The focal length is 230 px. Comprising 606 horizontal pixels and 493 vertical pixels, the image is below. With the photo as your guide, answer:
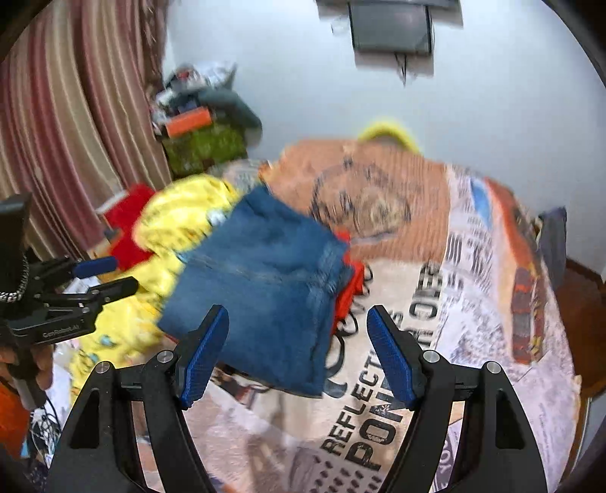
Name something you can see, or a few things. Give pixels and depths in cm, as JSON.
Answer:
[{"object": "printed bedspread", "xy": [474, 303], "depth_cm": 25.0}]

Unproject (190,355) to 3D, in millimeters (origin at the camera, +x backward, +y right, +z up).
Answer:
(-73, -38, -38)

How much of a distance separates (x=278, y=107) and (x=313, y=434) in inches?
62.29

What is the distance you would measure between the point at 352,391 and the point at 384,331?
0.561 feet

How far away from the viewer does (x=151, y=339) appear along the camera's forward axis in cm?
30.9

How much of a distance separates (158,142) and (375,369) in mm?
1799

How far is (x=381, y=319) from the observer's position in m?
0.10

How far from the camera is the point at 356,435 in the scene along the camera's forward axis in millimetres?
176

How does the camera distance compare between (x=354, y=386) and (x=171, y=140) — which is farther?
(x=171, y=140)

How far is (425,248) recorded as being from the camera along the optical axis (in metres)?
0.36

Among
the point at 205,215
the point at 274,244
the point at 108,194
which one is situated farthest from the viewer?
the point at 108,194

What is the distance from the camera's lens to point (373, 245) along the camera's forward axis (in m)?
0.42

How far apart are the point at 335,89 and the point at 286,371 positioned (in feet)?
4.43

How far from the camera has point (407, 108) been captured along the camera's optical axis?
0.94 metres

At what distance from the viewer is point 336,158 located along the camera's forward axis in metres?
0.50

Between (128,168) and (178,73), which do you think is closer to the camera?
(178,73)

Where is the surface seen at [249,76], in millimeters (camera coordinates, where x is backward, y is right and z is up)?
(-1210, -308, 1171)

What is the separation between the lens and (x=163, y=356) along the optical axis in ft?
0.23
